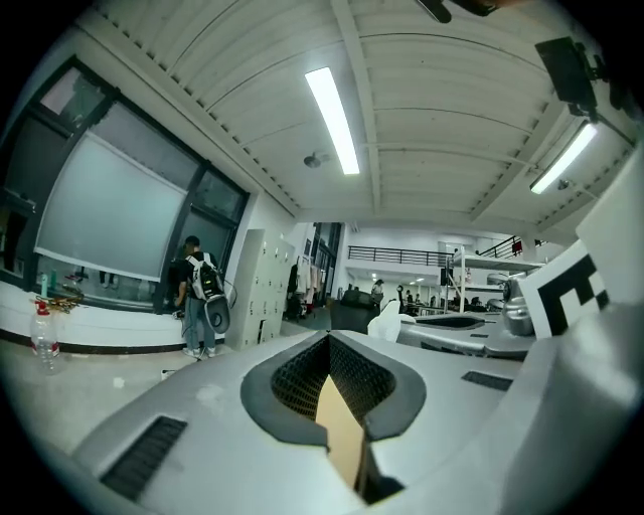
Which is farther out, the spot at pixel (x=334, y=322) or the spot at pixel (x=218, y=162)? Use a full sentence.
From the camera's viewpoint, the farther of the spot at pixel (x=334, y=322) and the spot at pixel (x=218, y=162) is the spot at pixel (x=218, y=162).
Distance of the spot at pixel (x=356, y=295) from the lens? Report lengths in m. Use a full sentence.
The camera sees the spot at pixel (x=356, y=295) at a depth of 1.47 metres.
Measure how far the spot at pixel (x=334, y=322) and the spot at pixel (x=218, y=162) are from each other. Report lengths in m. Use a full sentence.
The straight-line distance between the spot at pixel (x=334, y=322) and the spot at pixel (x=218, y=162) is 2.51 metres.
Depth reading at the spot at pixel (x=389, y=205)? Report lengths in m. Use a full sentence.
The spot at pixel (x=389, y=205) appears at a camera distance of 2.60 metres.
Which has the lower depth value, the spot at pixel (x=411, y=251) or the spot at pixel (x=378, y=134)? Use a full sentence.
Weighing the spot at pixel (x=411, y=251) against the spot at pixel (x=378, y=134) for camera distance, the nearer is the spot at pixel (x=378, y=134).
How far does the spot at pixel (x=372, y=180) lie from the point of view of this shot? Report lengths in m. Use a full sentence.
The spot at pixel (x=372, y=180) lies at roughly 1.86 metres from the camera.
